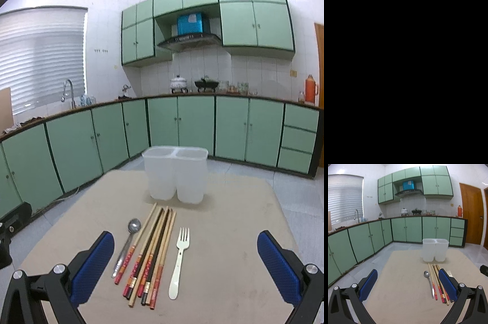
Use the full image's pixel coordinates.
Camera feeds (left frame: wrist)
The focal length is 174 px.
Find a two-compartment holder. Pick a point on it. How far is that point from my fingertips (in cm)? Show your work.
Where the fingertips would meet: at (187, 232), depth ≈ 12.9 cm
Two-compartment holder: at (175, 174), depth ≈ 40.0 cm
Ahead = object depth − fingertip depth = 40.0 − 12.9 = 27.1 cm
Right of the fingertips ≈ -2.5 cm
Down from the fingertips ≈ -6.2 cm
Distance = √(ahead² + right² + down²) = √(27.1² + (-2.5)² + (-6.2)²) = 27.9 cm
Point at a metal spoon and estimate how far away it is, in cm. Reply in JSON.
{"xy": [128, 243], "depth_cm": 31.4}
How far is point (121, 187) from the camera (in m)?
0.504
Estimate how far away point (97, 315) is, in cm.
17.7
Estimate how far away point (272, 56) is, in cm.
146.8
